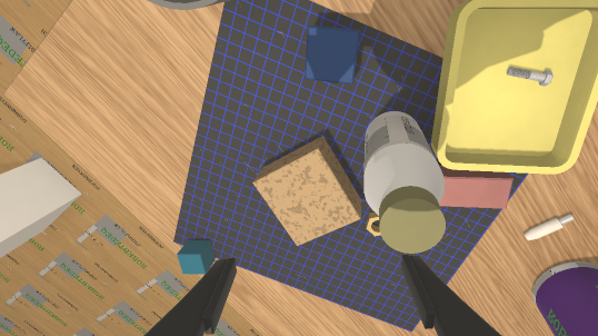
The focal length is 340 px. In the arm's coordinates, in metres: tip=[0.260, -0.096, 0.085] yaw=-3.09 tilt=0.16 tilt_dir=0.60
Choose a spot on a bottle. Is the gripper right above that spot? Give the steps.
Bottle: at (404, 184)
Spot straight below the gripper: (346, 128)
Gap right in the image ≈ 0.034 m
Gap up in the image ≈ 0.006 m (as if seen from straight overhead; perspective puts the point's pixel below the landing spot)
Image right, in the arm's axes = (cos(yaw), sin(yaw)) = (cos(-3.09), sin(-3.09)) = (-0.999, -0.052)
Image up, in the arm's axes = (-sin(yaw), cos(yaw)) = (0.052, -0.999)
Move = gap right × image right + gap up × image up = 0.034 × (-0.999, -0.052) + 0.006 × (0.052, -0.999) = (-0.034, -0.008) m
Goal = tip + move = (0.260, -0.096) + (-0.034, -0.008) = (0.226, -0.104) m
Distance to move = √((-0.034)² + (-0.008)²) = 0.035 m
Lined up (within 0.02 m)? 0.035 ≥ 0.02, so no
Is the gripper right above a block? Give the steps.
Block: at (331, 53)
Spot straight below the gripper: (346, 128)
Gap right in the image ≈ -0.010 m
Gap up in the image ≈ 0.061 m
Image right, in the arm's axes = (cos(yaw), sin(yaw)) = (cos(-3.09), sin(-3.09)) = (-0.999, -0.052)
Image up, in the arm's axes = (-sin(yaw), cos(yaw)) = (0.052, -0.999)
Move = gap right × image right + gap up × image up = -0.010 × (-0.999, -0.052) + 0.061 × (0.052, -0.999) = (0.013, -0.060) m
Goal = tip + move = (0.260, -0.096) + (0.013, -0.060) = (0.273, -0.156) m
Distance to move = √(0.013² + (-0.060)²) = 0.061 m
Lined up (within 0.02 m)? 0.061 ≥ 0.02, so no
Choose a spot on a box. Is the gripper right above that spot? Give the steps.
Box: at (309, 191)
Spot straight below the gripper: (346, 128)
Gap right in the image ≈ -0.026 m
Gap up in the image ≈ -0.043 m
Image right, in the arm's axes = (cos(yaw), sin(yaw)) = (cos(-3.09), sin(-3.09)) = (-0.999, -0.052)
Image up, in the arm's axes = (-sin(yaw), cos(yaw)) = (0.052, -0.999)
Move = gap right × image right + gap up × image up = -0.026 × (-0.999, -0.052) + (-0.043) × (0.052, -0.999) = (0.024, 0.044) m
Goal = tip + move = (0.260, -0.096) + (0.024, 0.044) = (0.284, -0.052) m
Distance to move = √(0.024² + 0.044²) = 0.050 m
Lined up (within 0.02 m)? 0.050 ≥ 0.02, so no
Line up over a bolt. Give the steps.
Bolt: at (530, 75)
Spot straight below the gripper: (346, 128)
Gap right in the image ≈ 0.129 m
Gap up in the image ≈ 0.046 m
Image right, in the arm's axes = (cos(yaw), sin(yaw)) = (cos(-3.09), sin(-3.09)) = (-0.999, -0.052)
Image up, in the arm's axes = (-sin(yaw), cos(yaw)) = (0.052, -0.999)
Move = gap right × image right + gap up × image up = 0.129 × (-0.999, -0.052) + 0.046 × (0.052, -0.999) = (-0.126, -0.053) m
Goal = tip + move = (0.260, -0.096) + (-0.126, -0.053) = (0.134, -0.149) m
Distance to move = √((-0.126)² + (-0.053)²) = 0.137 m
Lined up to begin with (within 0.02 m)? 0.137 ≥ 0.02, so no
